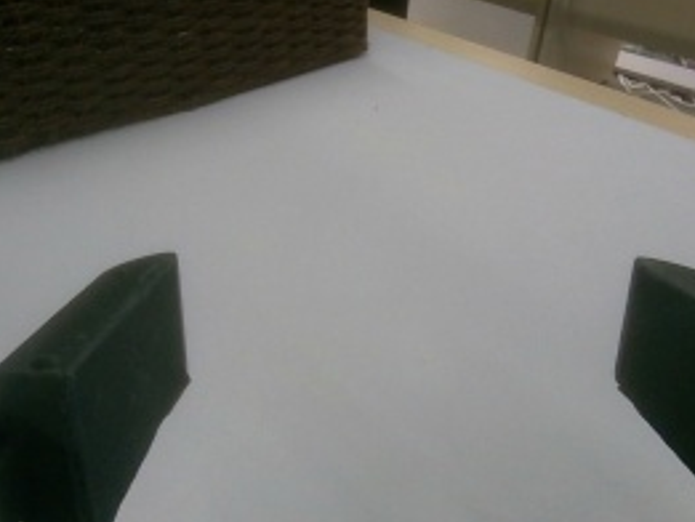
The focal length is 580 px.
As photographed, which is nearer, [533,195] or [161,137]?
[533,195]

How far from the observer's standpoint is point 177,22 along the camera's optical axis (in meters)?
0.391

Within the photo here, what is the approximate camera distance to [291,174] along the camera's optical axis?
361 mm

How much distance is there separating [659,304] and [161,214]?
0.282m

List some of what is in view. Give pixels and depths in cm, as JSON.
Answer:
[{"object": "basket", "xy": [91, 46], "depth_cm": 36.2}]

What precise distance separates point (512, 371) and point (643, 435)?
53 millimetres

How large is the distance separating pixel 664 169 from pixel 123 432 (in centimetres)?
39.2

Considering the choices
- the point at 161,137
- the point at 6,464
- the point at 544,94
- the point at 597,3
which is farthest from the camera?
the point at 597,3

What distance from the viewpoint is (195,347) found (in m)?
0.251

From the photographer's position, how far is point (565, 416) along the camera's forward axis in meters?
0.229

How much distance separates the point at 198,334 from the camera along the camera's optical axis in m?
0.257

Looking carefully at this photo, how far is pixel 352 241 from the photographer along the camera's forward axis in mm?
312

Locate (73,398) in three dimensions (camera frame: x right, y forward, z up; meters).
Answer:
(-0.031, 0.065, -0.016)

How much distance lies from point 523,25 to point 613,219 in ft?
5.668

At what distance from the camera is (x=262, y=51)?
44.6 centimetres

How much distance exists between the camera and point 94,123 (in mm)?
385

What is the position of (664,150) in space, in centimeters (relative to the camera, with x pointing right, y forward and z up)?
(21.9, 39.7, 7.7)

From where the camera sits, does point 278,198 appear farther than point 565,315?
Yes
